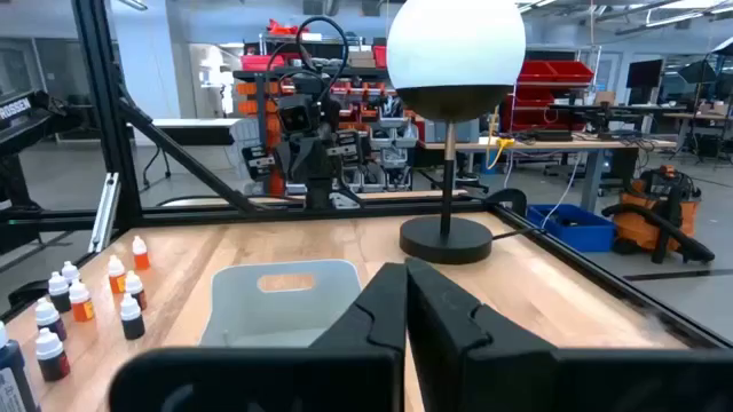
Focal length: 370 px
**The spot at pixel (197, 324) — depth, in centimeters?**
41.0

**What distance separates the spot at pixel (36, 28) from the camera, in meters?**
4.168

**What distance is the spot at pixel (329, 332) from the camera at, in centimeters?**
6.5

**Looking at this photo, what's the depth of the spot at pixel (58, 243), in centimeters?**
263.7

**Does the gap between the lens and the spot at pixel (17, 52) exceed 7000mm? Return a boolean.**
False

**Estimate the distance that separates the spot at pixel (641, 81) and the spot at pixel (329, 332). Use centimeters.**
473.5

